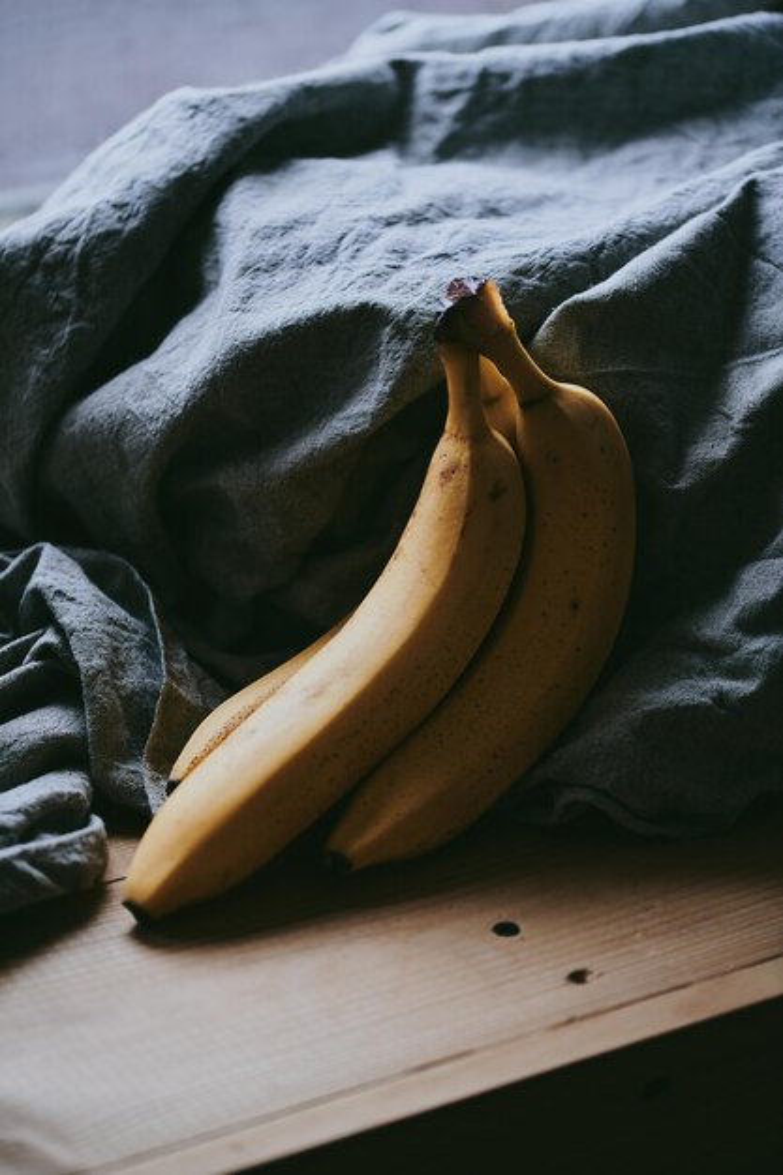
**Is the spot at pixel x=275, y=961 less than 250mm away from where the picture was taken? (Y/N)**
N

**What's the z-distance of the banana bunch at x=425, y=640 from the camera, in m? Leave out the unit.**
0.612

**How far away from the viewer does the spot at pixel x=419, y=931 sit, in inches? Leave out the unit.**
23.0

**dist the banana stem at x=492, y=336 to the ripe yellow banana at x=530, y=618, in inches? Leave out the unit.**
3.3

